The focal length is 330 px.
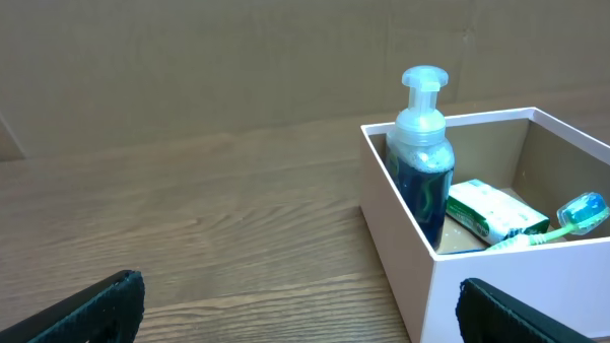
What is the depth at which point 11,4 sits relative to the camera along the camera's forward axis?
473mm

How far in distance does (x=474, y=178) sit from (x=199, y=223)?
0.329 m

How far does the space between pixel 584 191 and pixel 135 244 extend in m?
0.451

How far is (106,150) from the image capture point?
593mm

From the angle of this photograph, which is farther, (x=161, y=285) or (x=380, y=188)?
(x=161, y=285)

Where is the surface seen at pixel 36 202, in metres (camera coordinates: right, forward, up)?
(-0.389, 0.465, -0.045)

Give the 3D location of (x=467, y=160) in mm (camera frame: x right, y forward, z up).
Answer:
(183, 373, 12)

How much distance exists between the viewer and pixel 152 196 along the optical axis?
1.476 feet

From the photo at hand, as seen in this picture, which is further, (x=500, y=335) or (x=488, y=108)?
(x=488, y=108)

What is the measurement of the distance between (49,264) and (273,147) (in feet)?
1.074

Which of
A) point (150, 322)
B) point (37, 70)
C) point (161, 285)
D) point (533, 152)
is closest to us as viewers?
point (150, 322)

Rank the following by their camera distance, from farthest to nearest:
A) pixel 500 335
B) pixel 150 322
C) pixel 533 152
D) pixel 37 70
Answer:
pixel 37 70, pixel 533 152, pixel 150 322, pixel 500 335

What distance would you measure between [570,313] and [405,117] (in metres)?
0.180

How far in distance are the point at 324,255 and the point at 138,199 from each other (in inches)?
10.88

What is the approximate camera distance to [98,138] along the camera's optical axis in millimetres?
593

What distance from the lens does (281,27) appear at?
531mm

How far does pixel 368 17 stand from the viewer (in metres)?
0.538

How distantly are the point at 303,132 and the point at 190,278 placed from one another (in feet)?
1.084

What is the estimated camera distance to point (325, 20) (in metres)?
0.533

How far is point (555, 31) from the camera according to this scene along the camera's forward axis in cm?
59.0

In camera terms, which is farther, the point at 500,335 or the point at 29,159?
the point at 29,159

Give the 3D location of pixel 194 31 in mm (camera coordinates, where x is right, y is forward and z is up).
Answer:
(-176, 519, 221)

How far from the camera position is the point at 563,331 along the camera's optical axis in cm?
6.4
